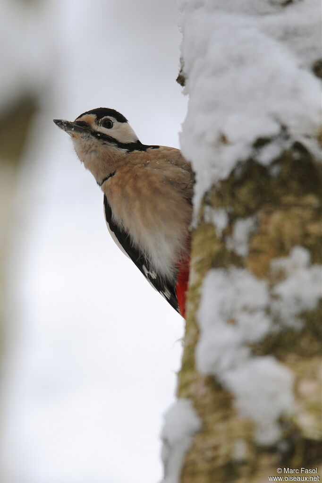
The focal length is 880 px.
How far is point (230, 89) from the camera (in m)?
0.389
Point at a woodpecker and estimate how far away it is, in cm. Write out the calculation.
Position in the image: (140, 197)
Opposite edges: (95, 108), (184, 316)
Apparent size = √((184 - 95)² + (316 - 108)²) = 226 px
Real size ≈ 14.3 cm
Depth = focal length · real size / apparent size = 880 · 14.3 / 226 = 55.7 cm
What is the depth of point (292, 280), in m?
0.355
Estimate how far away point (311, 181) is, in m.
0.367
